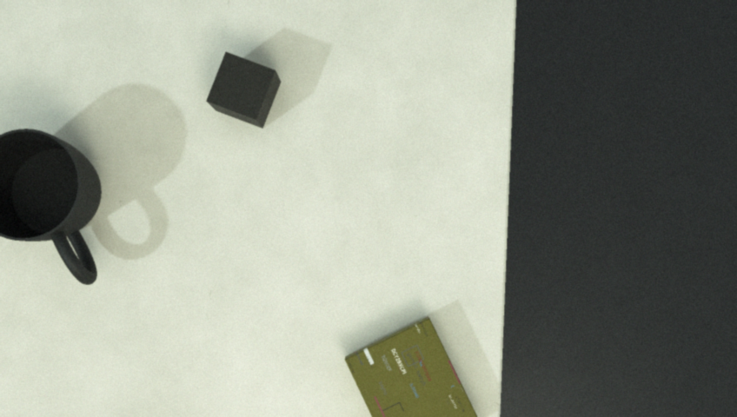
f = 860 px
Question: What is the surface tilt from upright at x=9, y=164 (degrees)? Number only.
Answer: 7

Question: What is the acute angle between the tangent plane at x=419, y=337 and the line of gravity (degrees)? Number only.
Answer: 90

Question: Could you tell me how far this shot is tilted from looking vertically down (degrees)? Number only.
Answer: 4

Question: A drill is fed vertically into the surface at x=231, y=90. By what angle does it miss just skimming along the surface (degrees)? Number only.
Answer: 90

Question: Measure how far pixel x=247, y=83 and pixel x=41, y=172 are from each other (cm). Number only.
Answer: 17.8

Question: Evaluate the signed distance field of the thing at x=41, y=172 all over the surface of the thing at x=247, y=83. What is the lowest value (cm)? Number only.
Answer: 9.8

